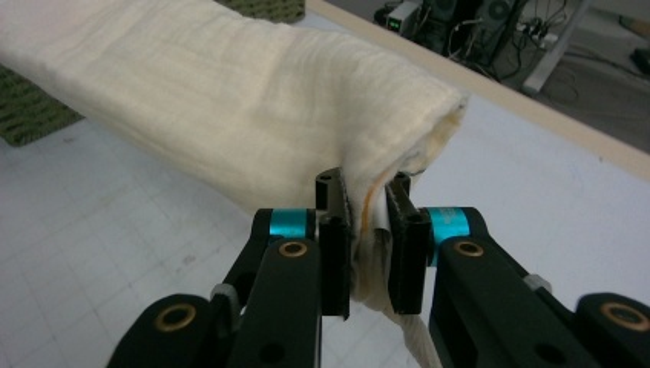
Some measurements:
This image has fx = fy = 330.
Work out whether the spot at pixel (615,68) or the spot at pixel (178,341) is the more distant one.
A) the spot at pixel (178,341)
B) the spot at pixel (615,68)
Answer: B) the spot at pixel (615,68)
Which has the lower depth value, the spot at pixel (633,118) or the spot at pixel (108,213)?
A) the spot at pixel (633,118)
B) the spot at pixel (108,213)
Answer: B) the spot at pixel (108,213)
Which is farther out, the spot at pixel (212,123) or the spot at pixel (649,178)?
A) the spot at pixel (649,178)
B) the spot at pixel (212,123)
Answer: A) the spot at pixel (649,178)
